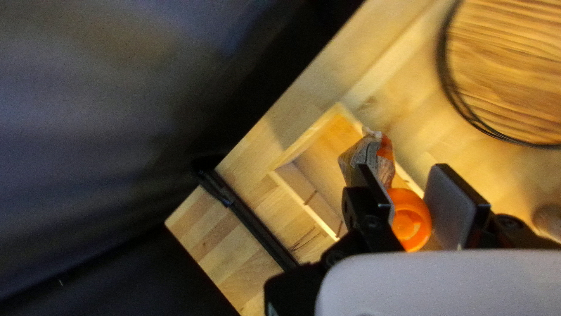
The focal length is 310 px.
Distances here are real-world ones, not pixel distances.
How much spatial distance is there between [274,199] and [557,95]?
1.321 feet

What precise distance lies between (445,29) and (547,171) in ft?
0.76

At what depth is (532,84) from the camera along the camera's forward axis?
14.94 inches

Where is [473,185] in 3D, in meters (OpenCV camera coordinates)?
(0.274, 0.030, 0.431)

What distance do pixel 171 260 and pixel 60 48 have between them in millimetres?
744

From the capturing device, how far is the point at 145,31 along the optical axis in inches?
15.81

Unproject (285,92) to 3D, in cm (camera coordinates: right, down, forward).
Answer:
(1.1, -11.5, 49.4)

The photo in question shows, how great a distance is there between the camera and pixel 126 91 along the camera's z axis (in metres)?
0.46

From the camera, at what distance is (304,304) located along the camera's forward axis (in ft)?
0.30

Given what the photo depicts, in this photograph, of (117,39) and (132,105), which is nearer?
(117,39)

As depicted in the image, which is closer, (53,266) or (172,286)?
(53,266)

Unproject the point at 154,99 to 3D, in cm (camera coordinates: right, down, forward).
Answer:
(-20.8, -10.7, 51.5)

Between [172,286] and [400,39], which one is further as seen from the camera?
[172,286]

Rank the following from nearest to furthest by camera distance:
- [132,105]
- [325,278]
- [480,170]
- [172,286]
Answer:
[325,278]
[480,170]
[132,105]
[172,286]

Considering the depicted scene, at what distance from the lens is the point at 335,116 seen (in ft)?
1.26

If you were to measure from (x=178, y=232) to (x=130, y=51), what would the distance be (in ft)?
1.07

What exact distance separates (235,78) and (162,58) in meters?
0.22

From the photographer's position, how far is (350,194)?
0.14 meters

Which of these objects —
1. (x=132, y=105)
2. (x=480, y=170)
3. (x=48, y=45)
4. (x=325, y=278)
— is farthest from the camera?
(x=132, y=105)

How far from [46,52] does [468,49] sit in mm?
496

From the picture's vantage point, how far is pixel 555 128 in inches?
14.89

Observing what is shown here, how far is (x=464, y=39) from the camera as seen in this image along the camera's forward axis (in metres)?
0.40

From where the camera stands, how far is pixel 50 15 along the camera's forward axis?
0.987ft
